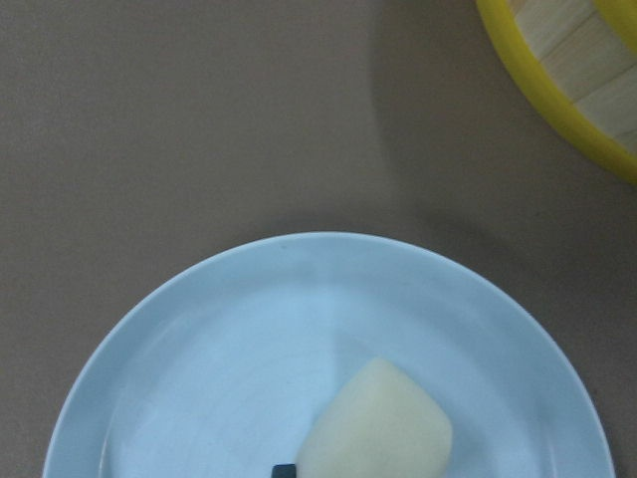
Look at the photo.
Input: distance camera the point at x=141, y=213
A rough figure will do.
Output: 17 centimeters
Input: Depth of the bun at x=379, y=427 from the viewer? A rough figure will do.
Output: 15 centimeters
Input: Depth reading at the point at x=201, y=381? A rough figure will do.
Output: 17 centimeters
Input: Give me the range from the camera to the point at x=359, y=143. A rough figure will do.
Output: 17 centimeters
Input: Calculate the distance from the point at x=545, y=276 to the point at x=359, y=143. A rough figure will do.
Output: 8 centimeters
